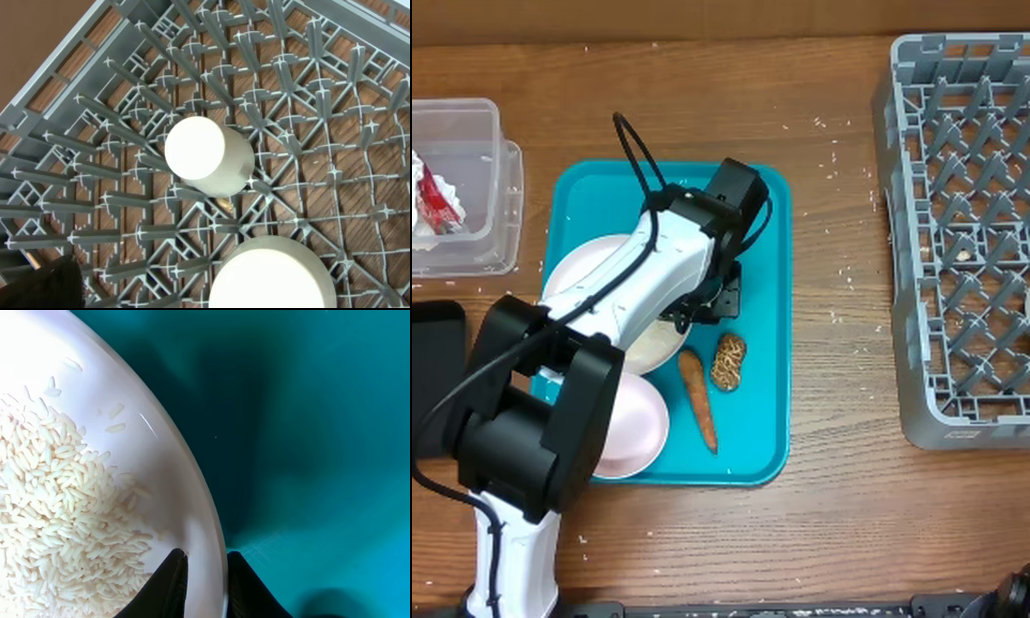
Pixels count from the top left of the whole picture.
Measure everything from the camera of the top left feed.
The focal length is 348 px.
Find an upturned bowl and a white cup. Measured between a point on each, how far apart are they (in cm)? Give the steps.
Upturned bowl: pixel (270, 294), depth ≈ 28.5 cm
White cup: pixel (199, 154), depth ≈ 30.6 cm
Offset across the image ≈ 13.0 cm
Depth offset = 30.6 - 28.5 = 2.1 cm
Distance = √(offset across the image² + depth offset²) = √(13.0² + 2.1²) = 13.2 cm
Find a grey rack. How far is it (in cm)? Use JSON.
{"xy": [391, 171], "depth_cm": 37.2}
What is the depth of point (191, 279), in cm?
38.5
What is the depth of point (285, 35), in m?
0.414
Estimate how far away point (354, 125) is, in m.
0.396
